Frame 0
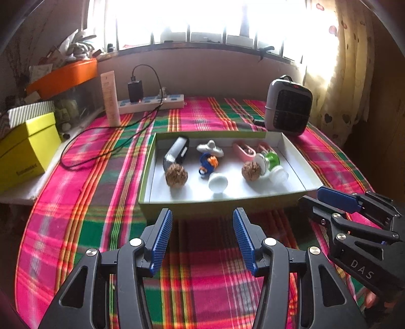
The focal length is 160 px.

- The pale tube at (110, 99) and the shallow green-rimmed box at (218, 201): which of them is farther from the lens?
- the pale tube
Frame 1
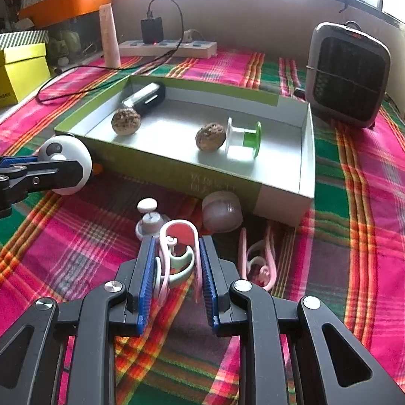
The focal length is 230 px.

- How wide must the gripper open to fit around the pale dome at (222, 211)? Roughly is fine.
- about 3 centimeters
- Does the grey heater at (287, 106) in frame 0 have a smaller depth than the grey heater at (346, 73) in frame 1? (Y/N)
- N
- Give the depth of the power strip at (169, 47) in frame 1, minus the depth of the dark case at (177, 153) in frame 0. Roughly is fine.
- 22 centimeters
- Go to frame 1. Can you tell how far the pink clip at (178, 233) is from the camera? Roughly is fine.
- about 13 centimeters
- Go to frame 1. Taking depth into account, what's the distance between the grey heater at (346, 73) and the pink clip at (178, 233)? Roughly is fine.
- about 28 centimeters
